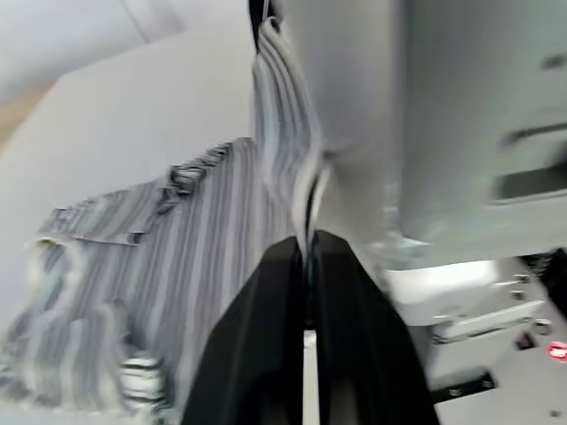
**Question:** What's the depth to the point at (353, 271)? Reply in plain English.
**Answer:** The depth is 7.1 cm.

**Question:** Find the distance between the point at (413, 193) and the point at (502, 20). Reply in plain English.
**Answer:** Close to 4.7 cm.

**Question:** need distance the point at (359, 128) to the point at (503, 145)
Reply in plain English.
**Answer:** Looks like 4.1 cm.

**Question:** how much further is the point at (359, 128) than the point at (502, 20) from the cam
Reply in plain English.
**Answer:** It's 3.8 cm deeper.

**Question:** What distance is the point at (503, 145) from the camera at? Reply in plain English.
**Answer:** Looks like 8.1 cm.

**Question:** Tell me the distance from the viewpoint to the point at (382, 338). Reply in plain English.
**Answer:** It's 5.6 cm away.

**Question:** Is the point at (413, 193) located more distant from the camera compared to the point at (482, 74)?
**Answer:** yes

